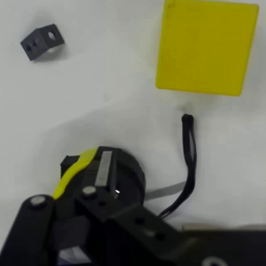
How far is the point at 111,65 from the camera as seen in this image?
0.210 meters

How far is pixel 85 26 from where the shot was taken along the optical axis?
0.665ft

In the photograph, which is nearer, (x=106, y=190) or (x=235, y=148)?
(x=106, y=190)

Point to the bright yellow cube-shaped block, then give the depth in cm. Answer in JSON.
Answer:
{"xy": [207, 46], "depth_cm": 15.3}

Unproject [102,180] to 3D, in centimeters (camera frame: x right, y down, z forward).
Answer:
(-1.3, 2.1, 12.6)

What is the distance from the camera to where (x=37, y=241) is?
0.285 ft

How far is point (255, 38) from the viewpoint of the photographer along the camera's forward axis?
19.3cm

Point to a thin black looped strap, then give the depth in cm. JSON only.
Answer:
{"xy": [191, 177], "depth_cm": 22.9}

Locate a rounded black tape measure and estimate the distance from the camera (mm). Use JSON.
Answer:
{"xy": [129, 168], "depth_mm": 215}

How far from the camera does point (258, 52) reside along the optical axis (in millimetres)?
197

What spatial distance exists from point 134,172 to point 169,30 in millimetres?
109

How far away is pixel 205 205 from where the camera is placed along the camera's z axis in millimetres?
243

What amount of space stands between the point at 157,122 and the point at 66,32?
96 mm

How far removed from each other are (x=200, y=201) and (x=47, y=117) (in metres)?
0.147

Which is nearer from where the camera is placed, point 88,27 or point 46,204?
point 46,204

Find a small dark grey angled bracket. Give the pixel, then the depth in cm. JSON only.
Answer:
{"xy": [42, 42], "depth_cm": 19.7}

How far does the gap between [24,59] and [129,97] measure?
3.37 inches

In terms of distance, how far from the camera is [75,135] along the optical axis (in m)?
0.233

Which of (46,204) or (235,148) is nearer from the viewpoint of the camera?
(46,204)

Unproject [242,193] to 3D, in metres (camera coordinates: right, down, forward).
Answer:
(0.092, 0.050, 0.236)

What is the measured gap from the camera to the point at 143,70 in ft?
0.688
